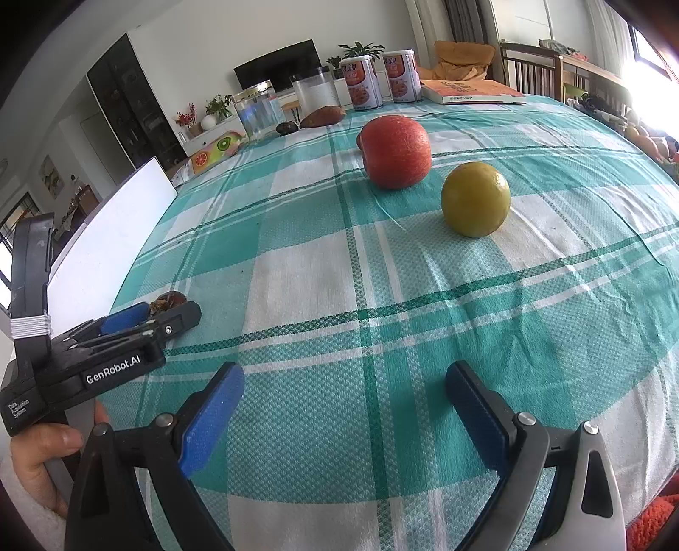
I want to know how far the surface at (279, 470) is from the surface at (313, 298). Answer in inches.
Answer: 4.1 inches.
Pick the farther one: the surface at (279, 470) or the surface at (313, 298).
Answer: The surface at (313, 298).
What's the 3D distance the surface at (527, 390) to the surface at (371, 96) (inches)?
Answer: 21.1 inches.
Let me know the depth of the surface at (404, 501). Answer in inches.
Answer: 3.2 inches.
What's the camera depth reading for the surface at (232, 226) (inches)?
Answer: 10.1 inches.
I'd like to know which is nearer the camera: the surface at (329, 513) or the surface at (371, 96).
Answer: The surface at (329, 513).
